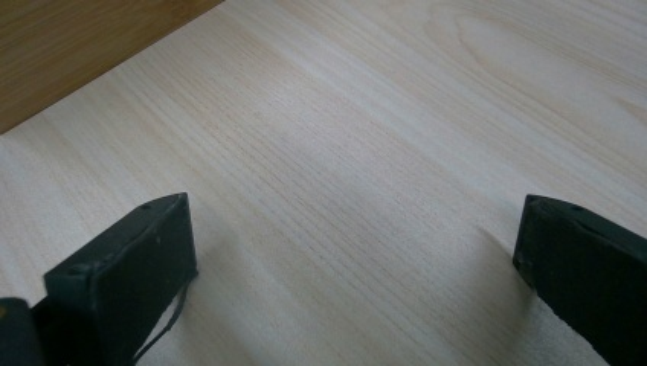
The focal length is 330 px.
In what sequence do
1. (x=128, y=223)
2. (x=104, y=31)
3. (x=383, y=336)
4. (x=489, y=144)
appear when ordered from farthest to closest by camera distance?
(x=104, y=31), (x=489, y=144), (x=383, y=336), (x=128, y=223)

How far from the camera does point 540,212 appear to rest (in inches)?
2.77

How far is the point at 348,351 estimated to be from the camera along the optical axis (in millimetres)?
92

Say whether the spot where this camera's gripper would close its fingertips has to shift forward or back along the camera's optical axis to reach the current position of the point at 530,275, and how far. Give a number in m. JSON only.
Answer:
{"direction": "back", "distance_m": 0.035}

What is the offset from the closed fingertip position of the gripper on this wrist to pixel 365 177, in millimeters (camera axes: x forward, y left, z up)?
(3, -6, 8)

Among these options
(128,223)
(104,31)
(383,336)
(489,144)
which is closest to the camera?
(128,223)

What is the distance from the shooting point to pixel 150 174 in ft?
0.409

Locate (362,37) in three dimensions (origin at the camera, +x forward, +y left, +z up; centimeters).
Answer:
(15.0, -1.8, 6.6)

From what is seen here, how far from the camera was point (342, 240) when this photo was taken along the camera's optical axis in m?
0.106

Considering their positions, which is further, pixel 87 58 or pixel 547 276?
pixel 87 58

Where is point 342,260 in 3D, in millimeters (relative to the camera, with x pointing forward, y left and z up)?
(103, -6, -24)

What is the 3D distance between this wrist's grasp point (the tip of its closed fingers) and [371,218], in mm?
10

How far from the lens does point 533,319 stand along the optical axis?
0.092 metres

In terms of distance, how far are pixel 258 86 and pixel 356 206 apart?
6.9 centimetres

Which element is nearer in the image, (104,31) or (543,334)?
(543,334)

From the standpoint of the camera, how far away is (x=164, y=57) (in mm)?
154

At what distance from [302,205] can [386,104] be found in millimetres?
52

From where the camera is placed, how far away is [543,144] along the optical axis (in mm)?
115

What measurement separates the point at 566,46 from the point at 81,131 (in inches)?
8.09

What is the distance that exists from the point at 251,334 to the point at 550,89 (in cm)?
13.8

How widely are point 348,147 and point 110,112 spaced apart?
0.103 metres

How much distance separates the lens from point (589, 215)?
0.065m

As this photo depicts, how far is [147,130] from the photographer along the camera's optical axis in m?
0.132

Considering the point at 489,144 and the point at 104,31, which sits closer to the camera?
the point at 489,144

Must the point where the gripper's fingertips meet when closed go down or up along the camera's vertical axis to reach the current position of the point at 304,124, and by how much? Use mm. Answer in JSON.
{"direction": "up", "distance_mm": 29}

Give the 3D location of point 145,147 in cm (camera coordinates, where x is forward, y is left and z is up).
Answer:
(12.8, 6.9, 1.4)

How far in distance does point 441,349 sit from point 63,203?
0.138 meters
